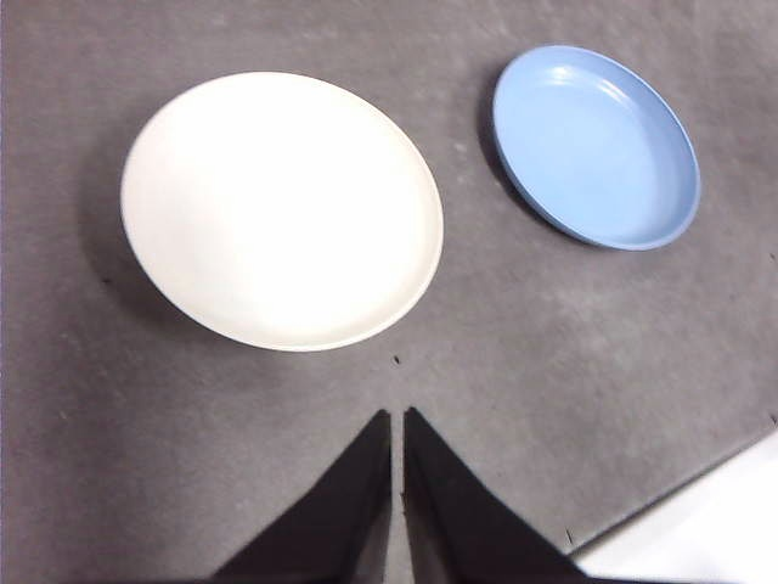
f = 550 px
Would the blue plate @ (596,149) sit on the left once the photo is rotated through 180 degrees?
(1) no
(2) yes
2
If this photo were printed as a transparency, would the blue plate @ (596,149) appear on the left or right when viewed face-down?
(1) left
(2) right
1
